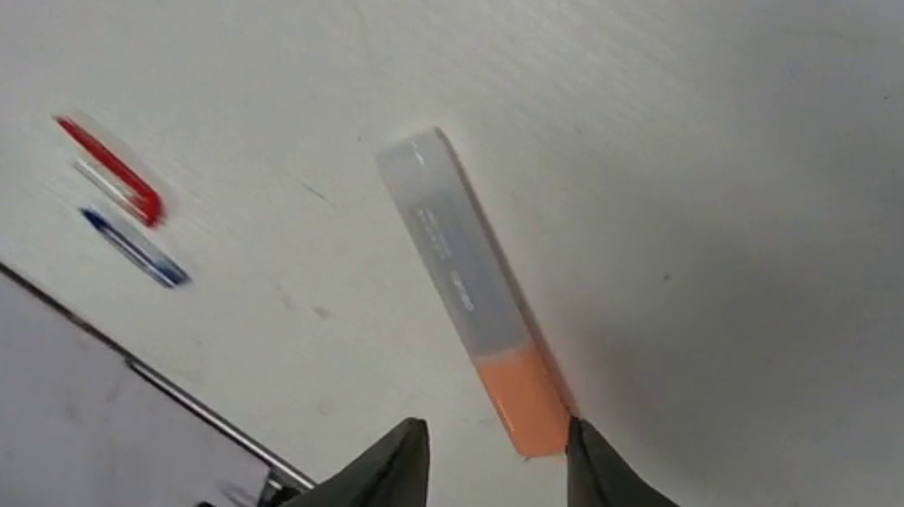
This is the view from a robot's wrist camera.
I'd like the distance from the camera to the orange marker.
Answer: 8.8 in
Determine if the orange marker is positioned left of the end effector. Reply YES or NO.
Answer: YES
